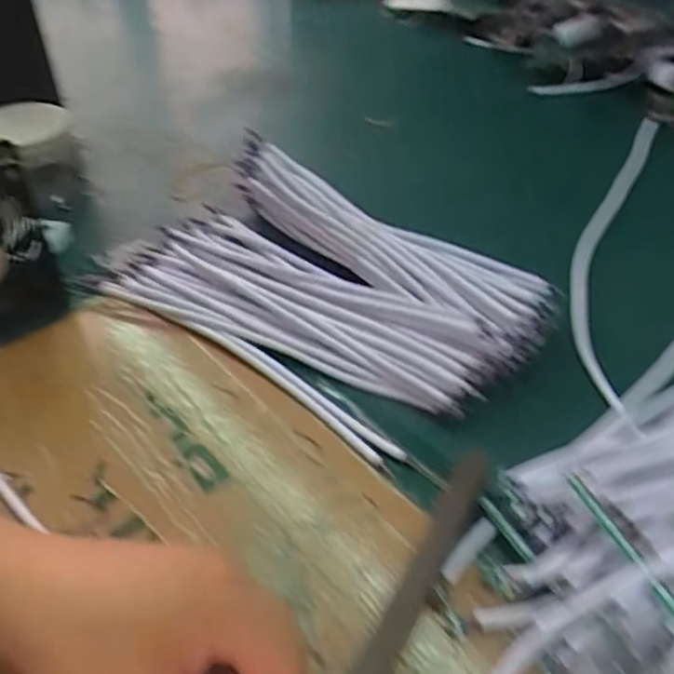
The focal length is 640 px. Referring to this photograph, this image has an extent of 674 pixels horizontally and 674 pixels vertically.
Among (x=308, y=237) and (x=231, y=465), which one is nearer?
(x=231, y=465)

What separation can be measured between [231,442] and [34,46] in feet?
2.045

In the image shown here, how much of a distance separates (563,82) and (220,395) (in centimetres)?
57.7

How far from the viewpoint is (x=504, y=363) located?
415mm

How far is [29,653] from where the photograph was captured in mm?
237

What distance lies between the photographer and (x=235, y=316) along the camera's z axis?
466 millimetres

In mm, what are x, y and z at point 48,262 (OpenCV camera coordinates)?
(-227, -58, 503)

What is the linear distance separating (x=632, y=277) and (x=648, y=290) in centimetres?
2.5

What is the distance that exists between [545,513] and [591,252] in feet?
0.854

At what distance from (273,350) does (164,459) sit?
108 mm

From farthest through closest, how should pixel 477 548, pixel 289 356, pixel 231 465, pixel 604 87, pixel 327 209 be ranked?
1. pixel 604 87
2. pixel 327 209
3. pixel 289 356
4. pixel 231 465
5. pixel 477 548

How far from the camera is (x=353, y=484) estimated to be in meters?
0.377

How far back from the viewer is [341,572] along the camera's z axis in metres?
0.336

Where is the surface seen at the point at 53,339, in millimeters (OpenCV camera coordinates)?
(-205, 2, 462)

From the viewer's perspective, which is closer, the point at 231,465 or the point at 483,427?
the point at 231,465

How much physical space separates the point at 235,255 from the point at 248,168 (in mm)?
86

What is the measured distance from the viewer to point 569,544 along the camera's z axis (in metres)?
0.335

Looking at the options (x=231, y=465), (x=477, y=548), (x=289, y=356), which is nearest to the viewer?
(x=477, y=548)

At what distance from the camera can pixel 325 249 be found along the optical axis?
50.7 centimetres

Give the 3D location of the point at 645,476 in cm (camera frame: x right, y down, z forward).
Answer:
(16.7, 7.5, 34.5)

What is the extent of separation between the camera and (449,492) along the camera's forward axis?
357 mm

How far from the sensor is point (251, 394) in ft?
1.397

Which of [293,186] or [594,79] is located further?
[594,79]
